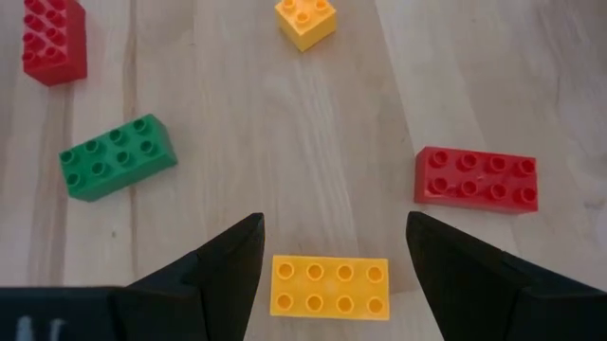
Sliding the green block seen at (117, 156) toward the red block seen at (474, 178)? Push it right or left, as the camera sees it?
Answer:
Right.
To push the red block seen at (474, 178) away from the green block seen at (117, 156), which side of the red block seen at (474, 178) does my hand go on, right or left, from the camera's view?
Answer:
Left.
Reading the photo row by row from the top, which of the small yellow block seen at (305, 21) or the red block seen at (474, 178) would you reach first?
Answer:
The small yellow block.
